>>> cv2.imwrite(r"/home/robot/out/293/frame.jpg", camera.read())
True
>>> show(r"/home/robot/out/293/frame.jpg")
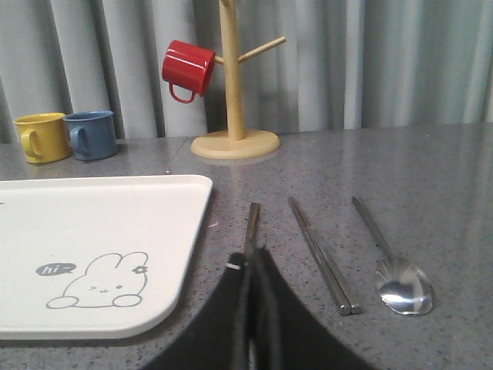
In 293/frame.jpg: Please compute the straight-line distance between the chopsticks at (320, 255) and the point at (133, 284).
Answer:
15 cm.
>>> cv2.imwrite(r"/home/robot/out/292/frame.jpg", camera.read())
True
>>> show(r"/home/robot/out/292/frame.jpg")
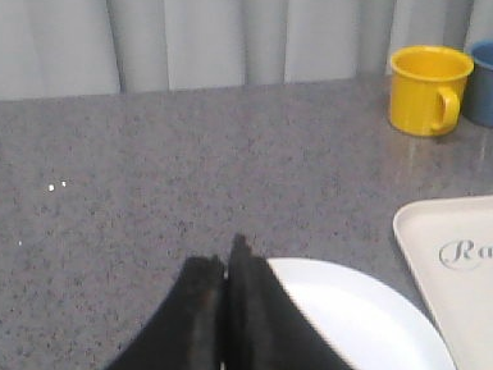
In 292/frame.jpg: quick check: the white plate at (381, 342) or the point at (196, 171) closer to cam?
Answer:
The white plate at (381, 342).
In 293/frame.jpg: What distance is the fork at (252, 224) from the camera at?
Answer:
37 cm.
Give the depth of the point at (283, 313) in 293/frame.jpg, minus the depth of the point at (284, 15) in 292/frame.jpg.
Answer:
-61 cm.
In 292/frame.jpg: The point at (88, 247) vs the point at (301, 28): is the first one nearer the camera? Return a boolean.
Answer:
True
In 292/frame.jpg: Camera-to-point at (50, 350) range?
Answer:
42 cm.
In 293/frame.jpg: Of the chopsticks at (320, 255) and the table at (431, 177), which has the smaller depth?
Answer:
The chopsticks.
